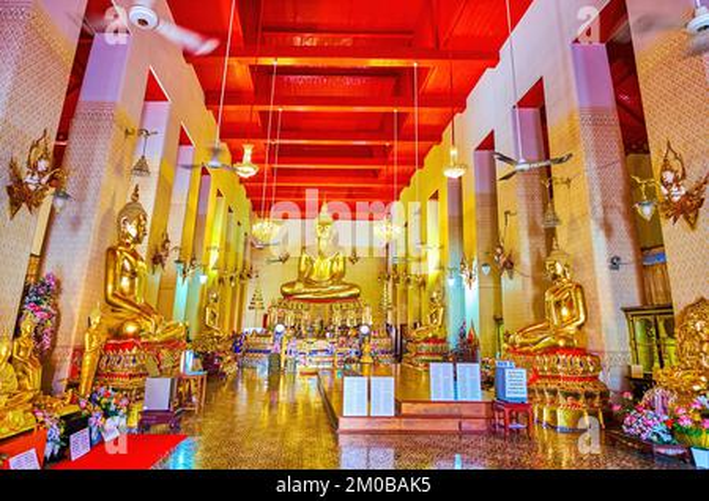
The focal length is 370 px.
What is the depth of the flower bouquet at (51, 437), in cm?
277.5
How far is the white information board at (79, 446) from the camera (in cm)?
276.2
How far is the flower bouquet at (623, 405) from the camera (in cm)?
416.0
